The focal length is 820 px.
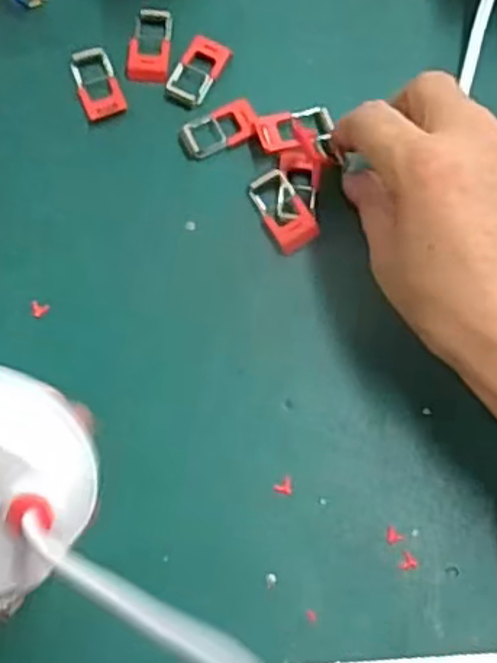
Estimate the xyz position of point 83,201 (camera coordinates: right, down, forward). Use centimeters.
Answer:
(-7.3, -5.7, 36.3)

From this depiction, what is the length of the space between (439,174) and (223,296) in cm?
11.1

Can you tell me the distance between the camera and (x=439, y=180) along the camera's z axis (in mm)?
286

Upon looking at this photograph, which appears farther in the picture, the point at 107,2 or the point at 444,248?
the point at 107,2

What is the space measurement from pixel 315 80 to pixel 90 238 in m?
0.129

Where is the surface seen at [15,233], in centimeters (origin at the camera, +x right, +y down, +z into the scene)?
(-10.2, -4.3, 35.7)

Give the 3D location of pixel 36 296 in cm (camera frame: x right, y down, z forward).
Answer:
(-9.0, -1.5, 34.8)

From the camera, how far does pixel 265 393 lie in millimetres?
345

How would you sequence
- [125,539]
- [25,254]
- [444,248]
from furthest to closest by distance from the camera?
[25,254] → [125,539] → [444,248]

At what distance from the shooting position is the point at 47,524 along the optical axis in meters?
0.212

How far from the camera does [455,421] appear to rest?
0.340 meters

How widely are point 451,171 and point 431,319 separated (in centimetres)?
5.2

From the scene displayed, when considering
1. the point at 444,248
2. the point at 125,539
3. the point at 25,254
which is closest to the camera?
the point at 444,248

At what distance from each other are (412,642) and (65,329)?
0.186m

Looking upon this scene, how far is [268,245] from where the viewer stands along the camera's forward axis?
35.9cm

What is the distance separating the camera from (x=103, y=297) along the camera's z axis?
35.1 centimetres

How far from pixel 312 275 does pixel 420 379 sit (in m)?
0.064

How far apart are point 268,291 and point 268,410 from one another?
52 mm

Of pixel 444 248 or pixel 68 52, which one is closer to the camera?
pixel 444 248

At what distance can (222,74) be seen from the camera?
1.248ft

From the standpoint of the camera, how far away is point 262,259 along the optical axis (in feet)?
1.176

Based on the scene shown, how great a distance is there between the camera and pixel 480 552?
1.075ft

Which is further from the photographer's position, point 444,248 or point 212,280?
point 212,280
